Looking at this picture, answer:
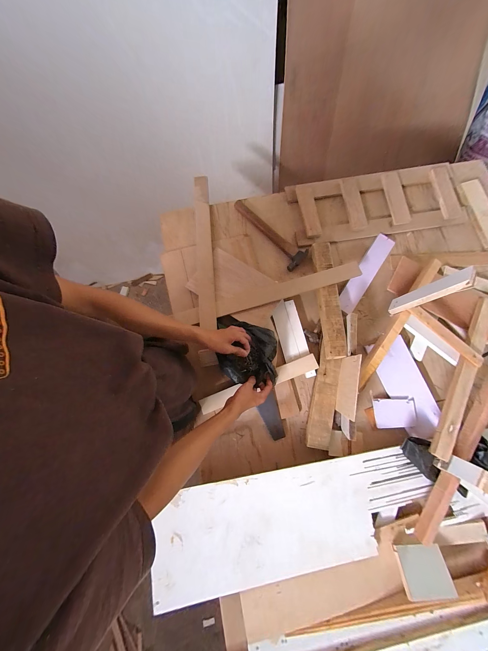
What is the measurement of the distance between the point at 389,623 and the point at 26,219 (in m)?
1.098

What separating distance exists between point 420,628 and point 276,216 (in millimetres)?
1210

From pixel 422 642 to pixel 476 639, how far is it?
14.6 centimetres

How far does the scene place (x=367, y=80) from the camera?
1091 mm

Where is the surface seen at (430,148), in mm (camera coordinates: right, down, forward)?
(1085, -1030, 1227)

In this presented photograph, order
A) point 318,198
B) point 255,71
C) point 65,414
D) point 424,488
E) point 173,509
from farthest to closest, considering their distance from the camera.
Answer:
1. point 255,71
2. point 318,198
3. point 424,488
4. point 173,509
5. point 65,414

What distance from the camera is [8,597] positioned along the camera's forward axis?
0.148m

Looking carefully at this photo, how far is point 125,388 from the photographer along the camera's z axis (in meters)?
0.330

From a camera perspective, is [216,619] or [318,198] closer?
[318,198]

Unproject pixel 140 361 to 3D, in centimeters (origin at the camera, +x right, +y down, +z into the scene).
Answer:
(-17.8, 6.1, 36.2)

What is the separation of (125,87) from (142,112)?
0.108 meters

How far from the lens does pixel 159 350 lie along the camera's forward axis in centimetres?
47.9

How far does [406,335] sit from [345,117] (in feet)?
4.171

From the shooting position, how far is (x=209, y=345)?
1.691ft

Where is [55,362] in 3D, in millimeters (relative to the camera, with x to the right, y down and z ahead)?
(-215, 43, 241)

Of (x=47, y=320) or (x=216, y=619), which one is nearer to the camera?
(x=47, y=320)

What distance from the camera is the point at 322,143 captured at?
120.1 cm

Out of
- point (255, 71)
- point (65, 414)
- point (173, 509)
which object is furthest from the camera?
point (255, 71)

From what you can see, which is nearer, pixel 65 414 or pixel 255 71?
pixel 65 414

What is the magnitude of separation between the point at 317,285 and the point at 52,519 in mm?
665

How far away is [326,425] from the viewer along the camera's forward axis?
0.596 metres

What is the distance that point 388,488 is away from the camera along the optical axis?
1.836ft

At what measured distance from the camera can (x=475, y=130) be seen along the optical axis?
4.969ft
